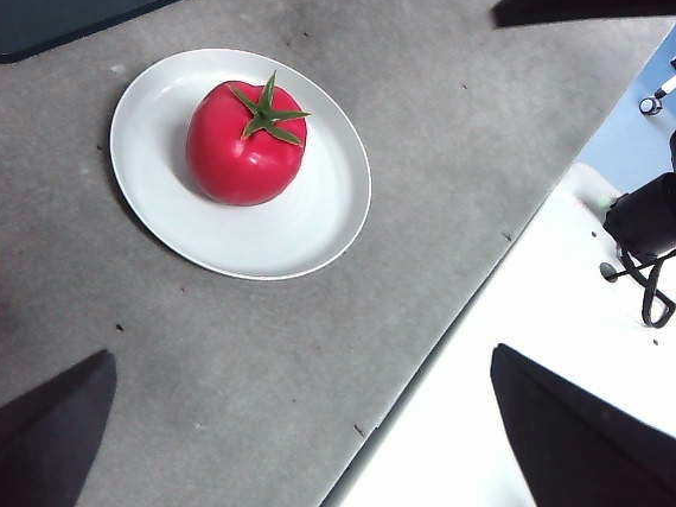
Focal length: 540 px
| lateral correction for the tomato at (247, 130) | left |
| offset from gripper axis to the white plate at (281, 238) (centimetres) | left by 1.8 / down by 6.4 |
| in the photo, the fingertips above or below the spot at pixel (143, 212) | below |
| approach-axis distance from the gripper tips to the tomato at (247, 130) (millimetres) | 221 |
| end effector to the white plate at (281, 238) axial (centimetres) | 24.4 |
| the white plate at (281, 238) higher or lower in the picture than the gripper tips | higher |
